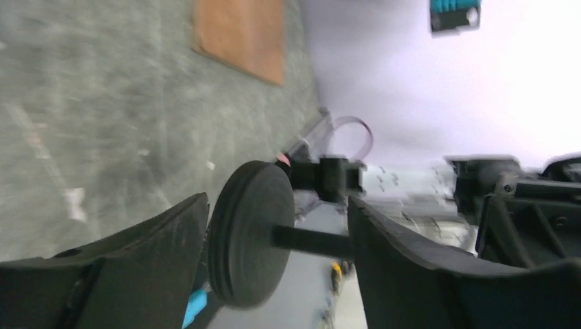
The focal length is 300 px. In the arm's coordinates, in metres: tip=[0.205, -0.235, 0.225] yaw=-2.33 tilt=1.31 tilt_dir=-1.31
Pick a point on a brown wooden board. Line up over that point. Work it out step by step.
Brown wooden board: at (238, 25)
Spot straight below the gripper: (59, 193)
Error right in the picture ≈ 0.202 m
Error up in the picture ≈ 0.246 m
Picture right, in the arm's axes = (cos(yaw), sin(yaw)) = (cos(-2.33), sin(-2.33)) = (-0.688, -0.725)
Picture up, in the arm's axes = (-sin(yaw), cos(yaw)) = (0.725, -0.688)
Move = error right * picture right + error up * picture up = 0.202 * (-0.688, -0.725) + 0.246 * (0.725, -0.688) = (0.039, -0.316) m
Goal = tip + move = (0.205, -0.235) + (0.039, -0.316) = (0.244, -0.551) m
Length of the move = sqrt(0.039^2 + (-0.316)^2) = 0.318 m
Lined up already (within 0.02 m)? 0.318 >= 0.02, so no
